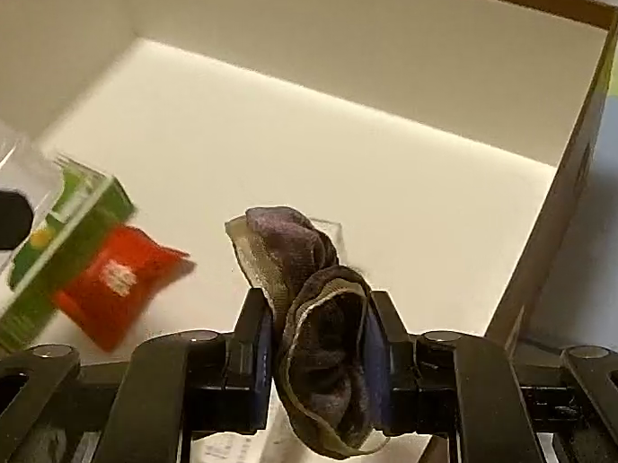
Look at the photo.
> Camera-relative depth: does the green carton seen at (67, 244) move closer or farther to get to the dark crumpled scrunchie seen at (319, 334)?
Closer
> Going by the photo, to move the red packet seen at (121, 280) to where the dark crumpled scrunchie seen at (319, 334) is, would you go right or left?
Right
> left or right: which way does the green carton seen at (67, 244) go to reach the dark crumpled scrunchie seen at (319, 334)?
Right
> Quick check: is the red packet seen at (121, 280) more than 6 cm wide? Reply YES or NO.
NO
> depth check: moving the dark crumpled scrunchie seen at (319, 334) to the red packet seen at (121, 280), does it go closer to the camera or farther from it?
Farther
